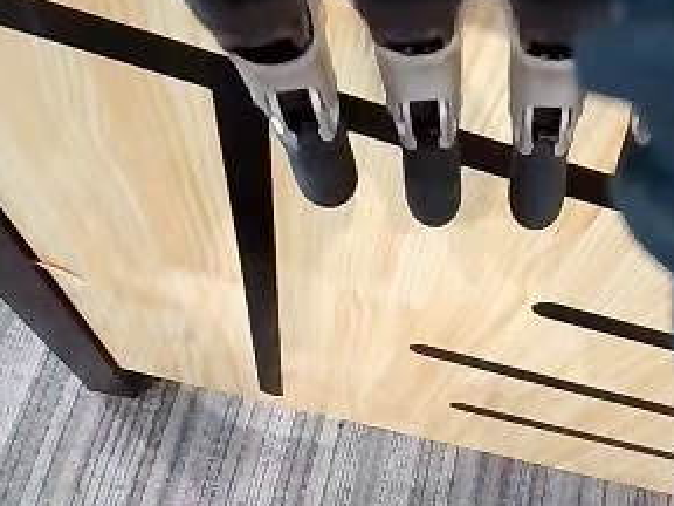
dist pixel x=649, y=174 to pixel x=630, y=493?
A) 72.4 centimetres
B) 37.0 centimetres
C) 18.9 centimetres
D) 141.9 centimetres
A
Which of the two, pixel x=534, y=167 or pixel x=99, y=69, is further from the camera?
A) pixel x=99, y=69
B) pixel x=534, y=167
A
Report the depth value at pixel x=139, y=476.
A) 34.7 centimetres
B) 66.6 centimetres
C) 128.1 centimetres
B
distance camera pixel x=649, y=174
A) 9.5 centimetres
B) 6.6 centimetres
B
How much extra depth does pixel x=630, y=493 have over pixel x=537, y=343?
A) 74.9 centimetres
B) 48.1 centimetres
C) 30.8 centimetres
D) 19.8 centimetres
C
I want to know how far pixel x=614, y=97 is from the camera.
A) 6.5 centimetres
B) 11.6 centimetres
C) 20.6 centimetres
A
How much is the distance from pixel x=139, y=476 to pixel x=614, y=97?
A) 38.5 centimetres
B) 66.9 centimetres
C) 22.2 centimetres
D) 12.8 centimetres
B
